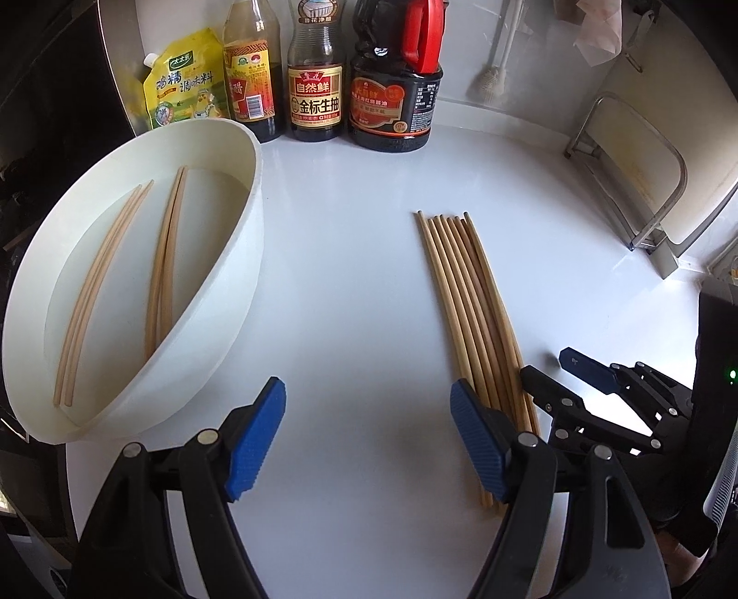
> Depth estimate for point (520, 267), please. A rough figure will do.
22 centimeters
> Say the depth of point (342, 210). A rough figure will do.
24 centimeters
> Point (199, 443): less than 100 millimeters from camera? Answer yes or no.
yes
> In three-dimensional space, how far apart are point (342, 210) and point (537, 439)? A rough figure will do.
22 centimeters
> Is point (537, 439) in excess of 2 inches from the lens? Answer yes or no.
yes
